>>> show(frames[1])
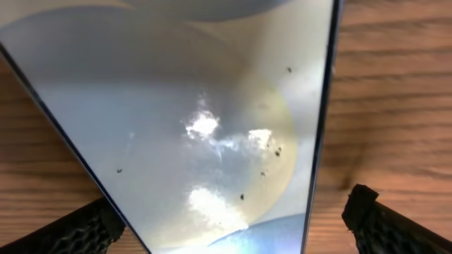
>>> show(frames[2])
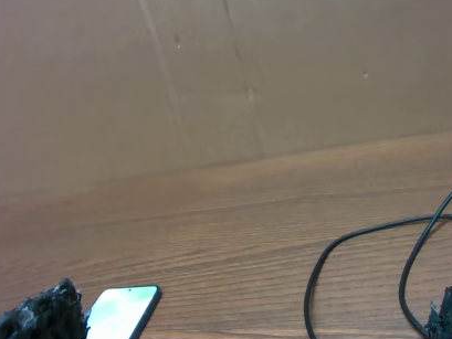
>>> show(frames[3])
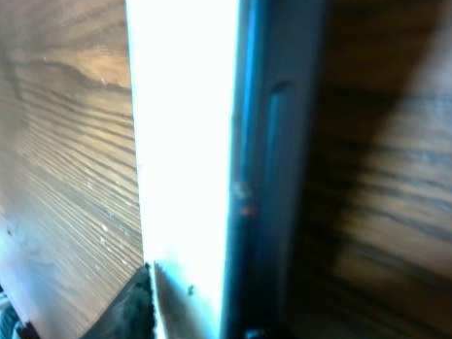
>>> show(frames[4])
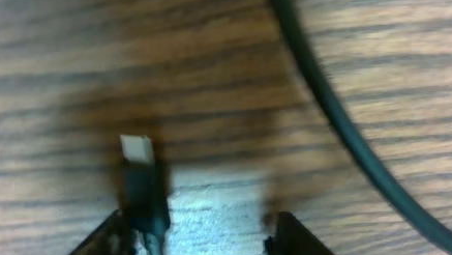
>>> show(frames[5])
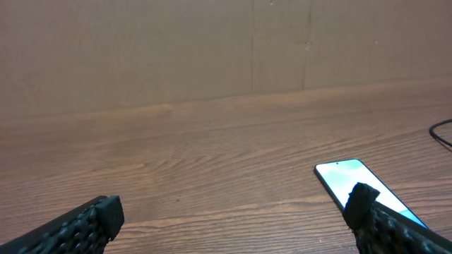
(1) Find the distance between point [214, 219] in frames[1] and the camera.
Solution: Measured from the camera, point [214, 219] in frames[1] is 0.098 m away.
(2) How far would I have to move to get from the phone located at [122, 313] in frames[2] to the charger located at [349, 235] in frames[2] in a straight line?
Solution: The distance separating the phone located at [122, 313] in frames[2] and the charger located at [349, 235] in frames[2] is roughly 0.254 m.
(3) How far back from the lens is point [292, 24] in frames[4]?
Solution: The camera sees point [292, 24] in frames[4] at a depth of 0.081 m.
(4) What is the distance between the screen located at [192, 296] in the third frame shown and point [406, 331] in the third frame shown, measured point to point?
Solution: The distance separating the screen located at [192, 296] in the third frame shown and point [406, 331] in the third frame shown is roughly 0.046 m.
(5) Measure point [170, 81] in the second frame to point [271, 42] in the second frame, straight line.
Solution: Point [271, 42] in the second frame lies at a distance from point [170, 81] in the second frame of about 0.193 m.
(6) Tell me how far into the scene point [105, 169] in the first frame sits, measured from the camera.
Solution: The image puts point [105, 169] in the first frame at a depth of 0.081 m.
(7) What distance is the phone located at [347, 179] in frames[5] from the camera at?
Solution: From where the picture was taken, the phone located at [347, 179] in frames[5] is about 0.326 m away.
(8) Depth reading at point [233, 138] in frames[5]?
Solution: The image puts point [233, 138] in frames[5] at a depth of 0.450 m.
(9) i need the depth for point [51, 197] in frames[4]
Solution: Point [51, 197] in frames[4] is at a depth of 0.094 m.
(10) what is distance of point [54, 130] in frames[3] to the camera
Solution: The distance from the camera to point [54, 130] in frames[3] comes out to 0.164 m.
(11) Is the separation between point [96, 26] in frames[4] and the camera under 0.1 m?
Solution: yes
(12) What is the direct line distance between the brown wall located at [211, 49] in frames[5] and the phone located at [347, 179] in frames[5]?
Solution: Between the brown wall located at [211, 49] in frames[5] and the phone located at [347, 179] in frames[5], the distance is 0.422 m.
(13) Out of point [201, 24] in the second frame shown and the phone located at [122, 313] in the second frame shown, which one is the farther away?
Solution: Of point [201, 24] in the second frame shown and the phone located at [122, 313] in the second frame shown, the more remote from the camera is point [201, 24] in the second frame shown.
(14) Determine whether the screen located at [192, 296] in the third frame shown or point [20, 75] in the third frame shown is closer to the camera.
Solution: Of the screen located at [192, 296] in the third frame shown and point [20, 75] in the third frame shown, the one in front from the camera's view is the screen located at [192, 296] in the third frame shown.
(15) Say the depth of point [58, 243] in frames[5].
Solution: Along the camera's viewing axis, point [58, 243] in frames[5] is 0.068 m out.
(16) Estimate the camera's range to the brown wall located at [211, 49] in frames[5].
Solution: The z-distance from the camera to the brown wall located at [211, 49] in frames[5] is 0.573 m.
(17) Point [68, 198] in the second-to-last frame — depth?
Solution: Looking through the camera, point [68, 198] in the second-to-last frame is about 0.095 m away.
